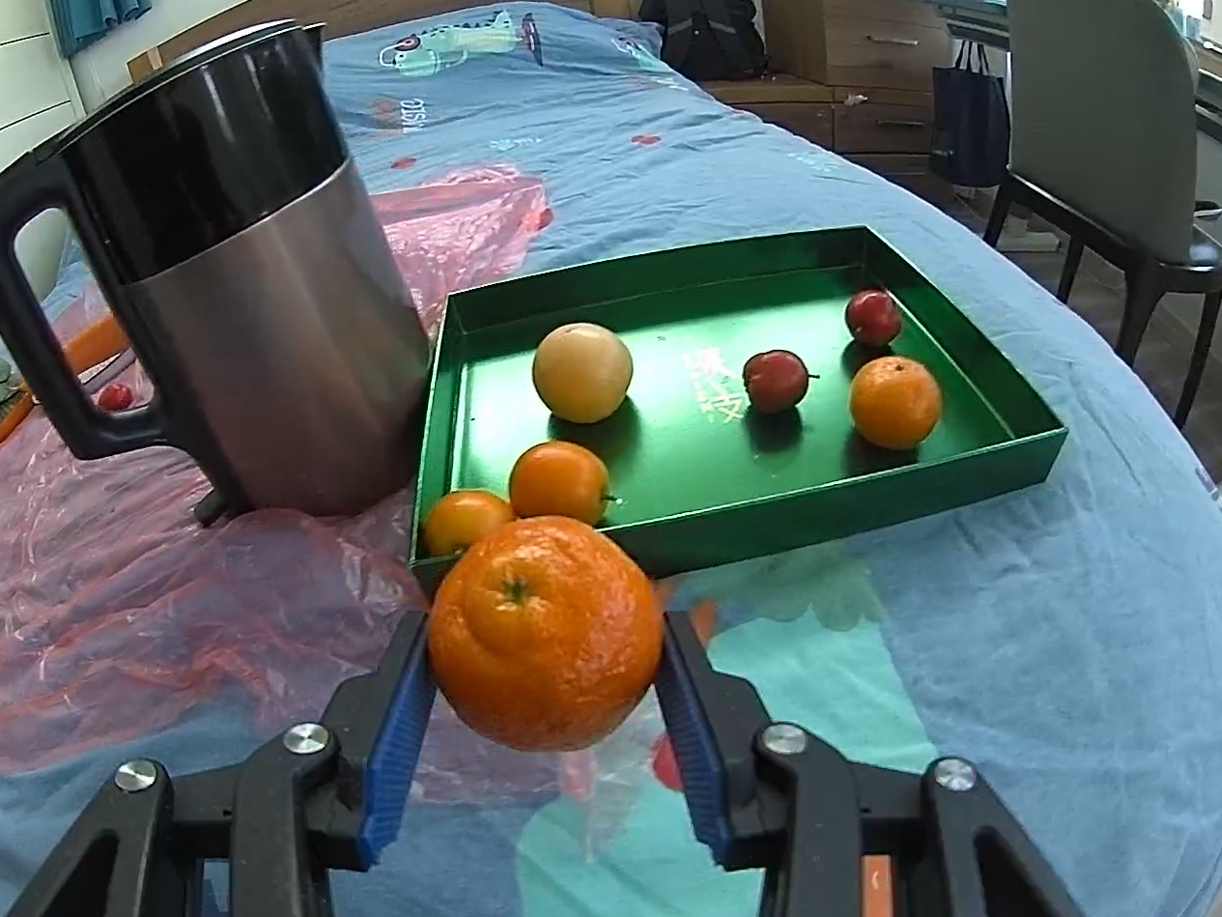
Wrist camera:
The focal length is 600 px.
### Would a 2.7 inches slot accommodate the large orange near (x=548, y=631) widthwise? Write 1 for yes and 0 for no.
1

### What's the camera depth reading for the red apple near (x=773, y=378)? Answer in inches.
In this image, the depth of the red apple near (x=773, y=378) is roughly 10.4 inches.

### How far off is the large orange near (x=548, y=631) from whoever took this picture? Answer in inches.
From where the picture was taken, the large orange near (x=548, y=631) is about 3.7 inches away.

